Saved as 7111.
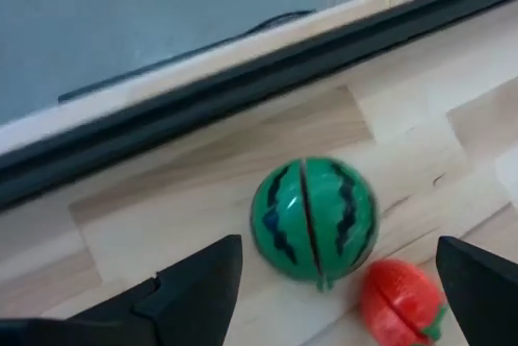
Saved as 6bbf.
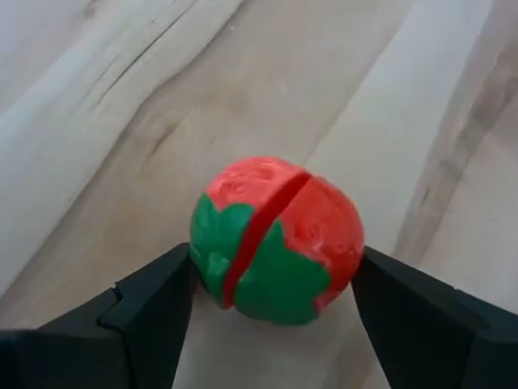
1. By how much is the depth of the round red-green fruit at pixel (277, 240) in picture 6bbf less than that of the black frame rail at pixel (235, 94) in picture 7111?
103 millimeters
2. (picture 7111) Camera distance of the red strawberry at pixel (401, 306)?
165 millimeters
